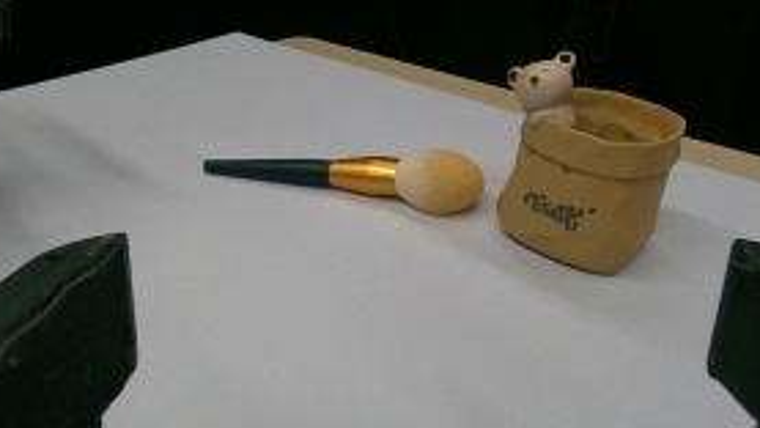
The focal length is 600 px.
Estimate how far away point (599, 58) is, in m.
1.829
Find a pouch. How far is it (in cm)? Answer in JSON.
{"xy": [588, 198], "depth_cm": 29.3}
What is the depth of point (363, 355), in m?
0.266
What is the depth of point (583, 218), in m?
0.299
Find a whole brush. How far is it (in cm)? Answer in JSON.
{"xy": [358, 174], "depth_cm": 37.9}
